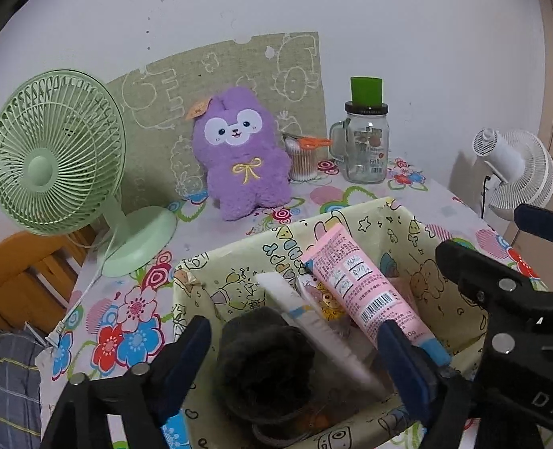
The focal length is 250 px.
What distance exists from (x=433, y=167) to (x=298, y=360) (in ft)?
2.311

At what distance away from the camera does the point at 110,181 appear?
0.257 m

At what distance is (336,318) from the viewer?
0.166 meters

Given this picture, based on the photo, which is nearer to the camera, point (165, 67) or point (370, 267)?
point (370, 267)

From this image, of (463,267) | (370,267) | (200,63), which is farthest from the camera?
(200,63)

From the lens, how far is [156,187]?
1.521 feet

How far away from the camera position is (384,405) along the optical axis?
0.288ft

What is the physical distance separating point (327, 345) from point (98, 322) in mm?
321

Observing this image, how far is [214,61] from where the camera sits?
359 millimetres

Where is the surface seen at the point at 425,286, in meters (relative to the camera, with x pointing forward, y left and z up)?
(0.172, -0.123, -0.049)

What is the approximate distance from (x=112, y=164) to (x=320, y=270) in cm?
26.6

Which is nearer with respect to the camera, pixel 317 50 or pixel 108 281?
pixel 108 281

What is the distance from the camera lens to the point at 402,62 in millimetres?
415

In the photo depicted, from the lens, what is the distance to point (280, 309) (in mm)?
135

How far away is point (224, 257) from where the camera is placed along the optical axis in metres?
0.184

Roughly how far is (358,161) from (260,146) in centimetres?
16.7

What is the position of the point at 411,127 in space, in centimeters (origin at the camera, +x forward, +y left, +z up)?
(51.8, -33.1, 25.5)

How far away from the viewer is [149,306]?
27.4 cm

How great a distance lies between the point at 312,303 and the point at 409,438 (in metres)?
0.145

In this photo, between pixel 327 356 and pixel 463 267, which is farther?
pixel 327 356

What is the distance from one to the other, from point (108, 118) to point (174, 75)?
20.5 centimetres

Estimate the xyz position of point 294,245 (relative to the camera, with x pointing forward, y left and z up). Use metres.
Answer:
(0.199, -0.015, -0.017)

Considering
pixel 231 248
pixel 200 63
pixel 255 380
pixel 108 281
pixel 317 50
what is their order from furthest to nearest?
pixel 317 50, pixel 200 63, pixel 108 281, pixel 231 248, pixel 255 380
